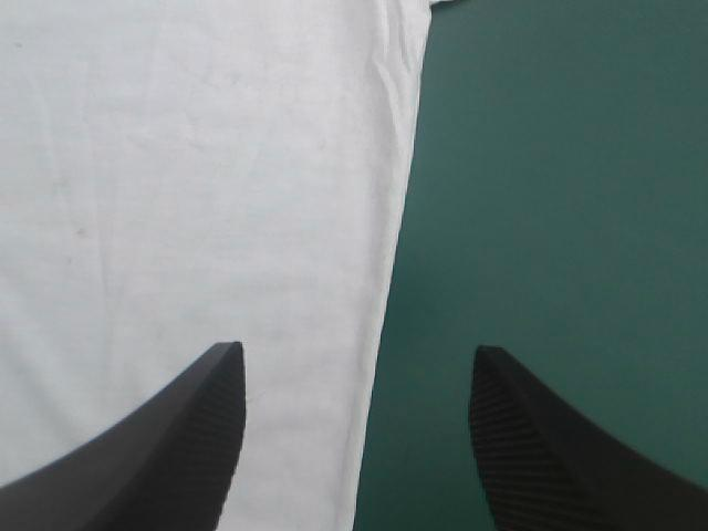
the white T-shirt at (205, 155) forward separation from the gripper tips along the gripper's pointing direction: 16.4 cm
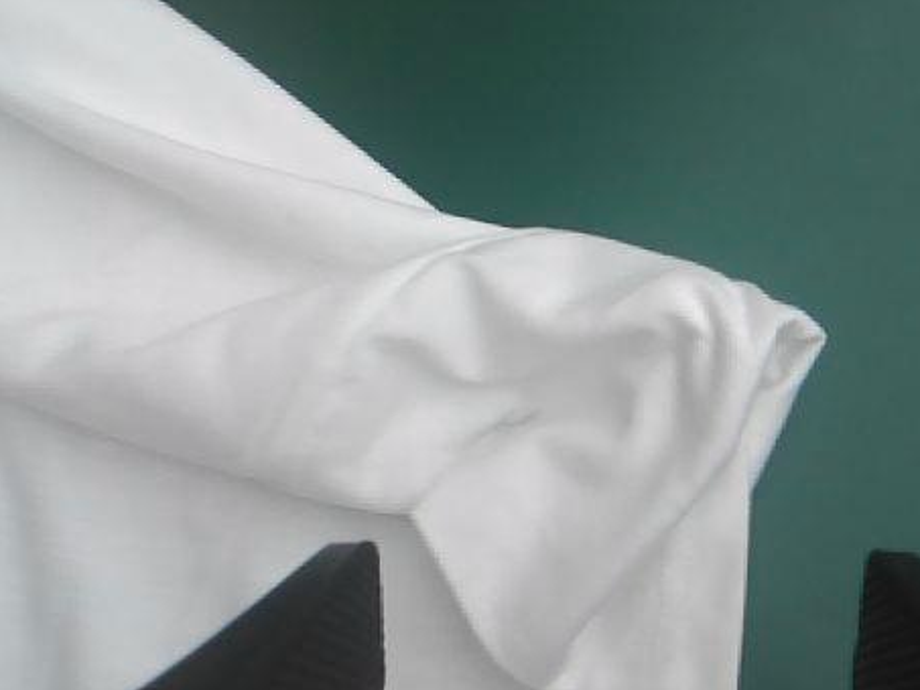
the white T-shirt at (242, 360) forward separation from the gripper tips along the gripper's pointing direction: 15.3 cm
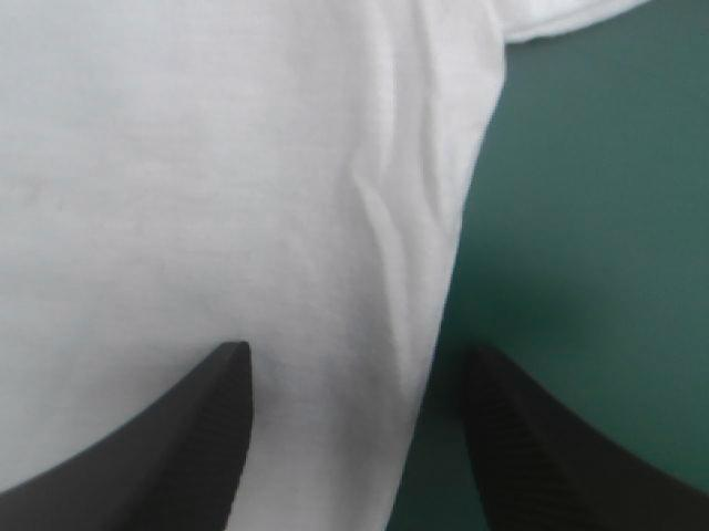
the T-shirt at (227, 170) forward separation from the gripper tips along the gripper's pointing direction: 1.2 cm
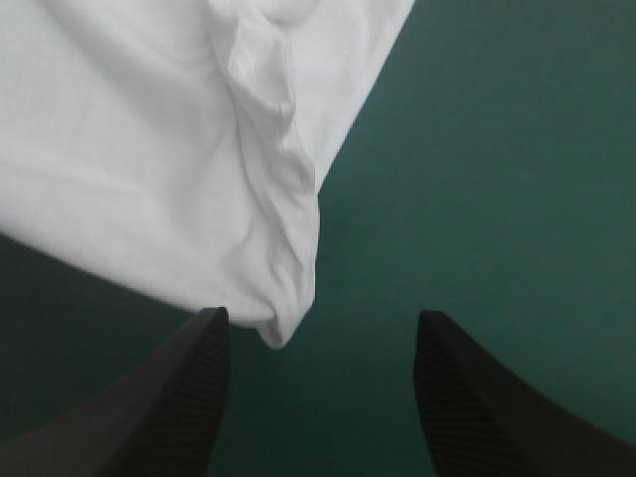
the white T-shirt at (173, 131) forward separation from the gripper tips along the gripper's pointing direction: 13.4 cm
